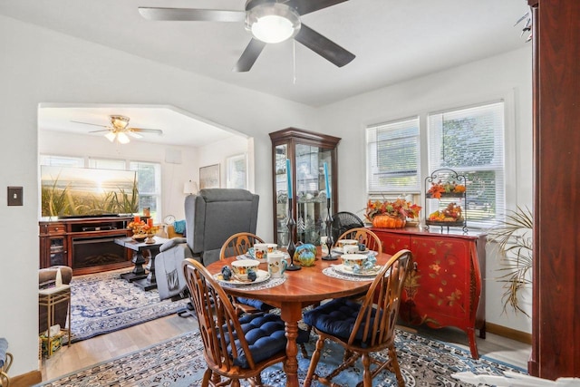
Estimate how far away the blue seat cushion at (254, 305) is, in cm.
208.2
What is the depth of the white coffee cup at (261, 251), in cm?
189.7
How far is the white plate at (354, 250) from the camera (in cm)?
228.3
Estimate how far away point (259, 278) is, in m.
1.57
